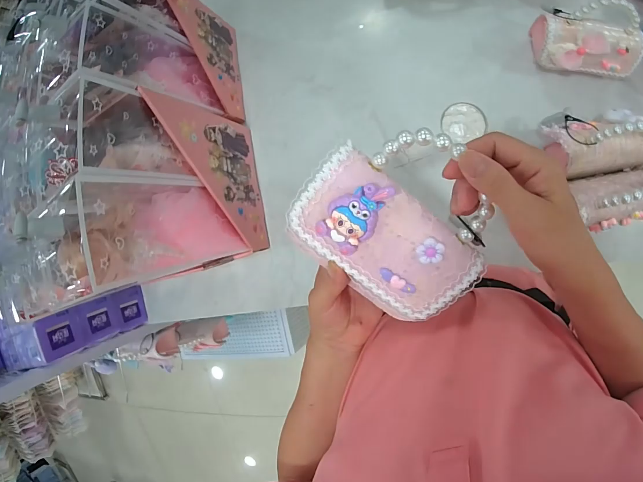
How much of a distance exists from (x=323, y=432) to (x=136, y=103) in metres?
0.41

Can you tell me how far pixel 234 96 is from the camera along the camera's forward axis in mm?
517

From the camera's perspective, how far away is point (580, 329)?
25.3 centimetres

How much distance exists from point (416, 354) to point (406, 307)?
4.5 centimetres

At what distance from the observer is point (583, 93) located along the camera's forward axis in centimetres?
37.9

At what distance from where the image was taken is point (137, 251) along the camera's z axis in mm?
323

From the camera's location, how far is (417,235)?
256 mm

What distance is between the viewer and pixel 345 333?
35.0 centimetres

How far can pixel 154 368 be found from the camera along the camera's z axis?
1.93 metres

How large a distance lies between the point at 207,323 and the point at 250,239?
21.56 inches

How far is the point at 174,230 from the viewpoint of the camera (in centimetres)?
36.5

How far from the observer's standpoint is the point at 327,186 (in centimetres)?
25.6

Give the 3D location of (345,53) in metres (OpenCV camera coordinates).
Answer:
(0.023, -0.288, 0.495)

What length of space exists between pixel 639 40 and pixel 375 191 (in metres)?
0.44

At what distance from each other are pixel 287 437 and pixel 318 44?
22.05 inches

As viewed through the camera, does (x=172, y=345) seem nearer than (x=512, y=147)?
No

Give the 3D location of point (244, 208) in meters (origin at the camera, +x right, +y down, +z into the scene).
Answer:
(-0.107, -0.046, 0.480)

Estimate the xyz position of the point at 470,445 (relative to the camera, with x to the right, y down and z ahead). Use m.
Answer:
(0.090, 0.130, 0.185)

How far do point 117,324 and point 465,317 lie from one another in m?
0.57
